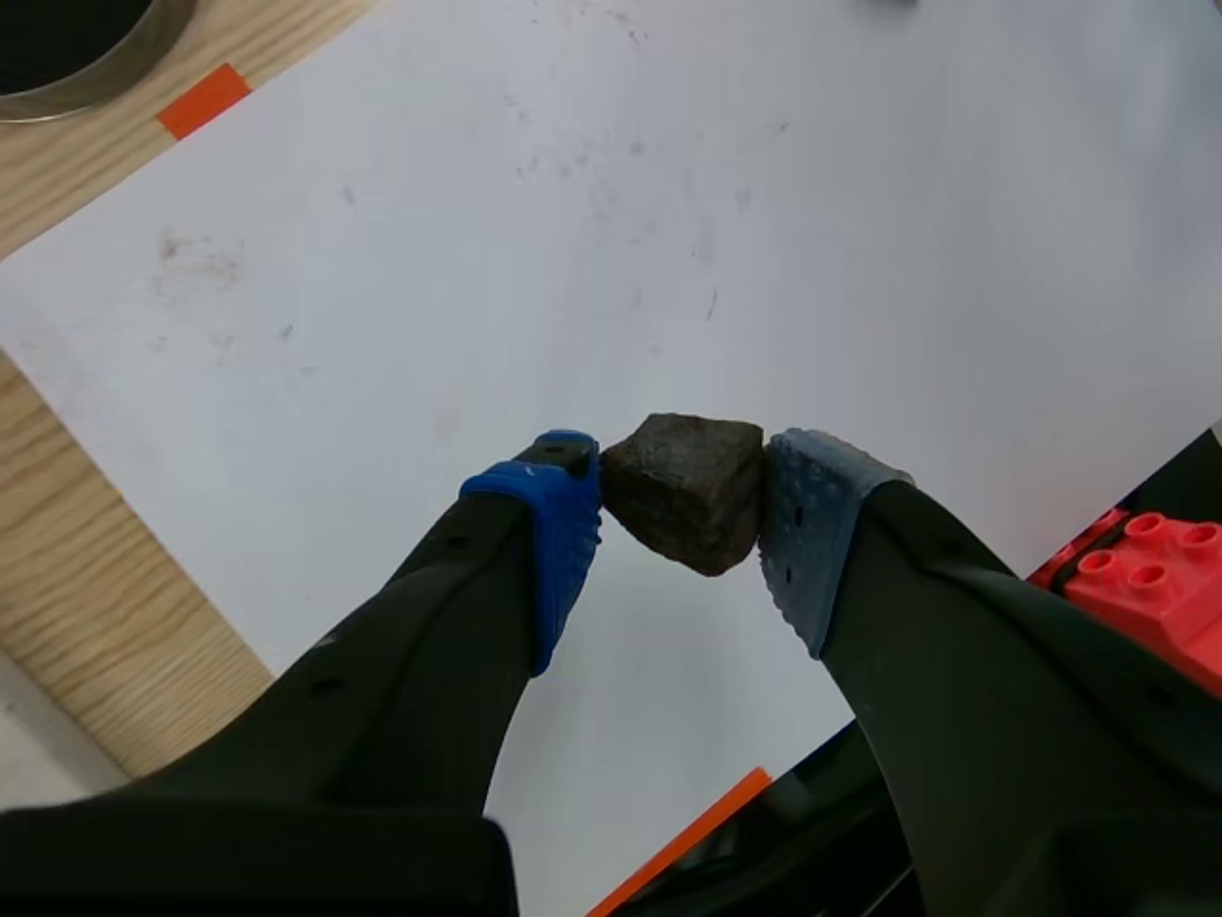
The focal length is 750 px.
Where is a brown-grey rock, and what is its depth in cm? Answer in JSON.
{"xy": [682, 488], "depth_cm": 11.8}
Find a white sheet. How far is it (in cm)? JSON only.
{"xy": [766, 230], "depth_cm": 18.7}
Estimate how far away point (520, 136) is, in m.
0.176
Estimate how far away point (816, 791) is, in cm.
19.9
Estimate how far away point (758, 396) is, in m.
0.189
